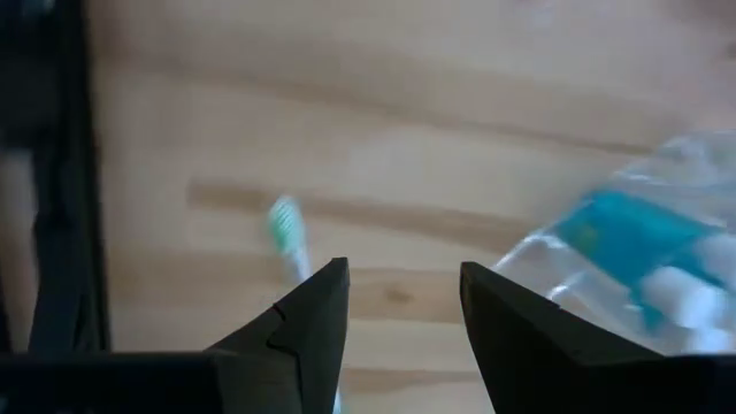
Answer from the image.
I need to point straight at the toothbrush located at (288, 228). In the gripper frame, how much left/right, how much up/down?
left 61 millimeters, then down 32 millimeters
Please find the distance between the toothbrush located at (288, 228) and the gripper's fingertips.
133 millimeters
